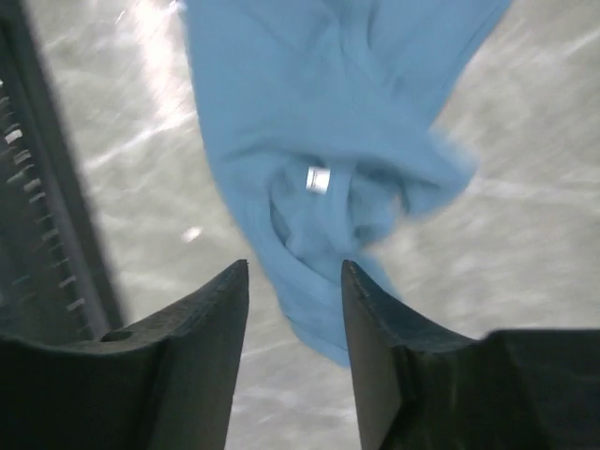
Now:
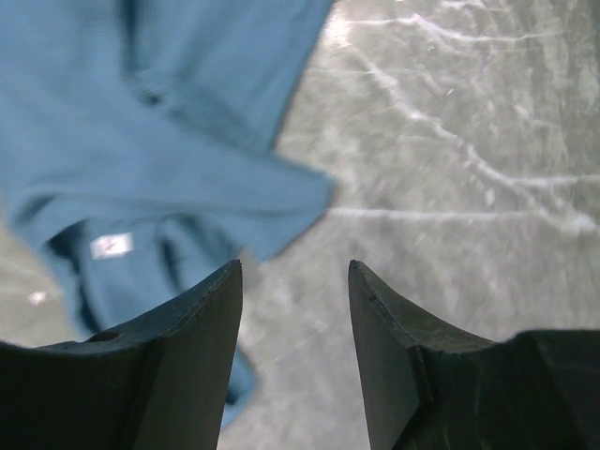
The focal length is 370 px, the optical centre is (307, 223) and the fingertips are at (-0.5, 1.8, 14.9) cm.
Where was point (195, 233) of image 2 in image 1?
[373, 188]
